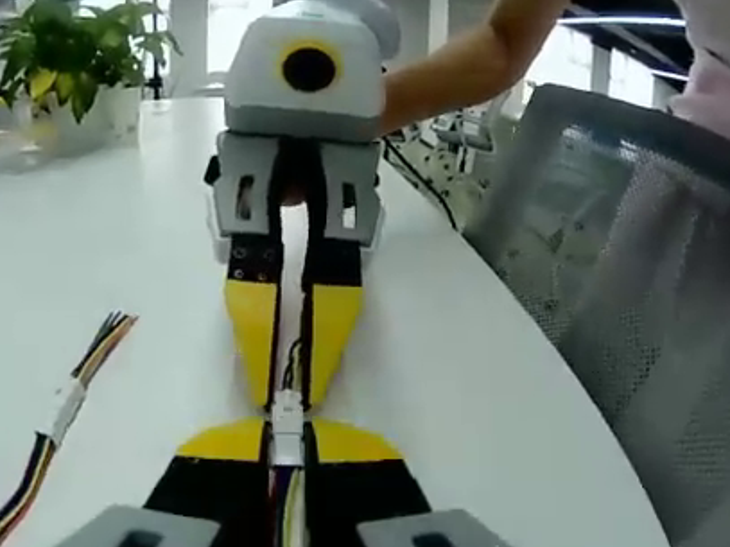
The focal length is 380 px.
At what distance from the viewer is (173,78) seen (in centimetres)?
420.9

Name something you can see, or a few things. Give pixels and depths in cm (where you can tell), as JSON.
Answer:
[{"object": "potted plant", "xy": [78, 60], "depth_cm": 41.4}, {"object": "mesh chair", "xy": [657, 338]}, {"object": "small white JST connector", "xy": [287, 418], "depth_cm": 12.4}]

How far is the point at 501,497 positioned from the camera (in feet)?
0.423

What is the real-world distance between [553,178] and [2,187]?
2.267ft

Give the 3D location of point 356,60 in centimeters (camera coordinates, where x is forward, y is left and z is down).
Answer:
(14.9, 0.1, -9.4)

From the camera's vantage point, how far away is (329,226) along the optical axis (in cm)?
16.7

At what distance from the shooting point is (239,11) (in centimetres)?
404.5

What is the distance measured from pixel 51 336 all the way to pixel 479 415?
0.234 metres

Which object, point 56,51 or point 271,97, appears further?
point 56,51

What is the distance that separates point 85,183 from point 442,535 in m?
0.525

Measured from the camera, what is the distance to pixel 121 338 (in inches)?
6.87

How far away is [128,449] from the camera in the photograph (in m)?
0.120

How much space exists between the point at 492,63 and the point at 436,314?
0.810 ft

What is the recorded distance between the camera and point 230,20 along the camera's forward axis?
4073mm

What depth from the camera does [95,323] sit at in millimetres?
179

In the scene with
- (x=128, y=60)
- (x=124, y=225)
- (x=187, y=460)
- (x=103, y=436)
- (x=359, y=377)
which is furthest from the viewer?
(x=128, y=60)

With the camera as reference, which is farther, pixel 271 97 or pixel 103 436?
pixel 271 97

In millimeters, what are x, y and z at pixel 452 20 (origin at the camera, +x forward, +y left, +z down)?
(3914, -1259, -3098)
